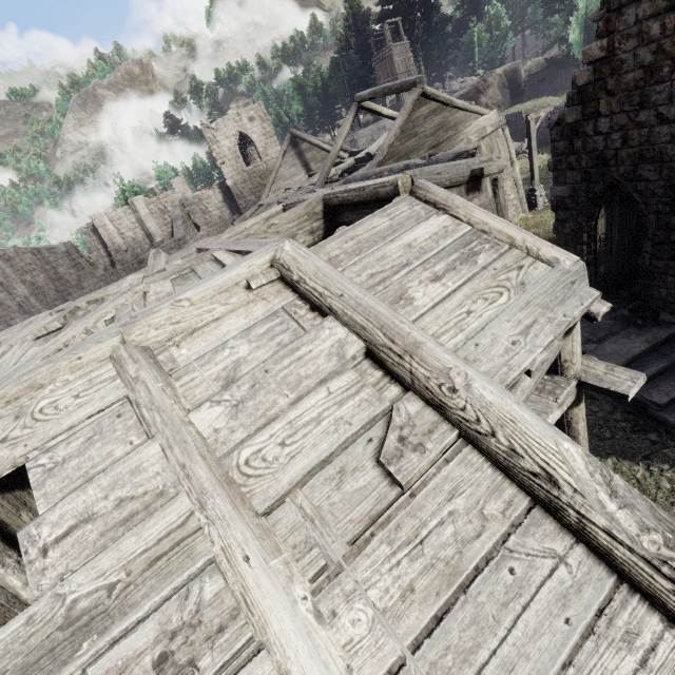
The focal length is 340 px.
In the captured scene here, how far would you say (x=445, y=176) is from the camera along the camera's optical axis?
563 centimetres

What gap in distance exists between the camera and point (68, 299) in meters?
30.2

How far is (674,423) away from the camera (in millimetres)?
8289

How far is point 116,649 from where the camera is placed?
7.30 ft

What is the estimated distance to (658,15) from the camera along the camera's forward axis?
275 inches

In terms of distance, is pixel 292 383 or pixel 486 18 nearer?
pixel 292 383

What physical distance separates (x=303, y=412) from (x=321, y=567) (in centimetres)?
117

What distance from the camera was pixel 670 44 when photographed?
704 cm

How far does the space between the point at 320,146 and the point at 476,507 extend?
88.2 feet

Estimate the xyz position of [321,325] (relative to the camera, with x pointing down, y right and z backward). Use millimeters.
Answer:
(-129, -174, -3586)

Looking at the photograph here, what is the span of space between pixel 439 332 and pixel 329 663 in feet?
9.19

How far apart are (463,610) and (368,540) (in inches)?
28.2

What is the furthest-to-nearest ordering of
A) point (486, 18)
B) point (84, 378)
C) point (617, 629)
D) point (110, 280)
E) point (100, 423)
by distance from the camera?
point (486, 18)
point (110, 280)
point (84, 378)
point (100, 423)
point (617, 629)

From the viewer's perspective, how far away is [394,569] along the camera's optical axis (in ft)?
7.75

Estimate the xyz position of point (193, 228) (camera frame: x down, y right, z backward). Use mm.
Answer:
(-10896, -14370, -33688)

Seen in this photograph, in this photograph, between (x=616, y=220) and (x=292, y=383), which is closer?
(x=292, y=383)

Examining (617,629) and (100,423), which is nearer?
(617,629)

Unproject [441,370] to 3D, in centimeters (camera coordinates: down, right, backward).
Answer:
(29, 91, -295)

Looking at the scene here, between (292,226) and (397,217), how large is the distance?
276 cm

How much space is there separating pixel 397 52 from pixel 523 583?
5199cm

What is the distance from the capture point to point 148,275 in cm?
690

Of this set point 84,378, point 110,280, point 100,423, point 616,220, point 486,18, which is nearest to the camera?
point 100,423

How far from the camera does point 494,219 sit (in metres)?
4.54
